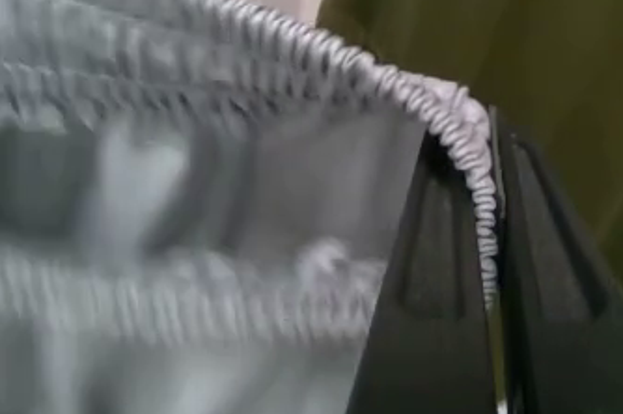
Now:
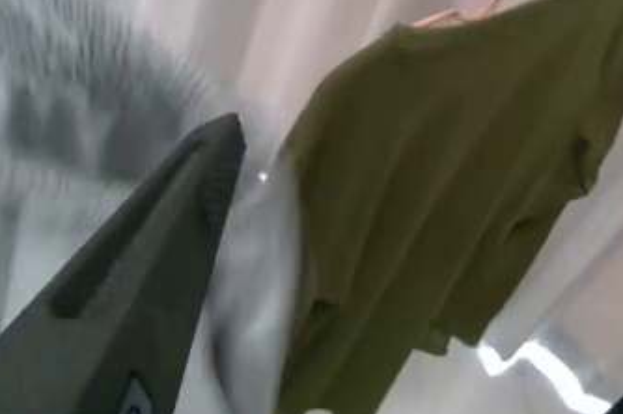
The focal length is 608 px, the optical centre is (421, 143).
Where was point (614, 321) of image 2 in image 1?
out of view
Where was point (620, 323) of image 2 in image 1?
out of view
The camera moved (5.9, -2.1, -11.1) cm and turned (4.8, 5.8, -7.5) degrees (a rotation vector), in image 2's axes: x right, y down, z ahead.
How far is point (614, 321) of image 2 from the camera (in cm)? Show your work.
In image 1: out of view, so can't triangulate
Depth by eye ~ 130.8 cm
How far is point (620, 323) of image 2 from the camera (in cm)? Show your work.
In image 1: out of view, so can't triangulate
Depth by eye ~ 130.7 cm
